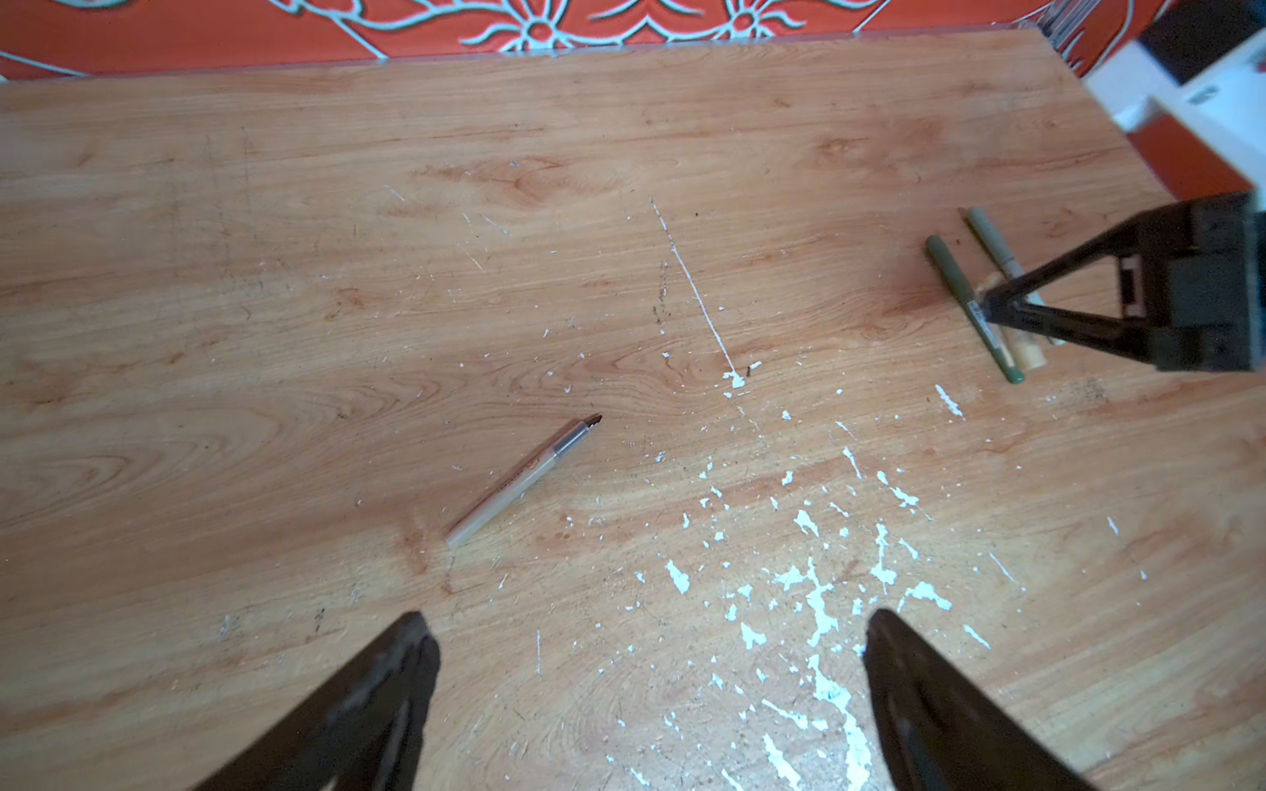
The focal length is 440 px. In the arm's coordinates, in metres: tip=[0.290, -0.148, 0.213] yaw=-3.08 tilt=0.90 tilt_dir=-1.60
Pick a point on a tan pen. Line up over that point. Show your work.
Tan pen: at (538, 465)
Spot straight below the gripper: (602, 610)
Gap right in the picture ≈ -0.045 m
Gap up in the picture ≈ 0.081 m
Picture right, in the arm's axes = (cos(yaw), sin(yaw)) = (cos(-3.08), sin(-3.08)) = (-0.998, -0.062)
Picture up, in the arm's axes = (-sin(yaw), cos(yaw)) = (0.062, -0.998)
Move = gap right × picture right + gap up × picture up = -0.045 × (-0.998, -0.062) + 0.081 × (0.062, -0.998) = (0.050, -0.078) m
Target = tip + move = (0.290, -0.148) + (0.050, -0.078) = (0.340, -0.226) m
Length of the move = √(0.050² + (-0.078)²) = 0.093 m
Lined up before the move (within 0.02 m)? 0.093 ≥ 0.02, so no
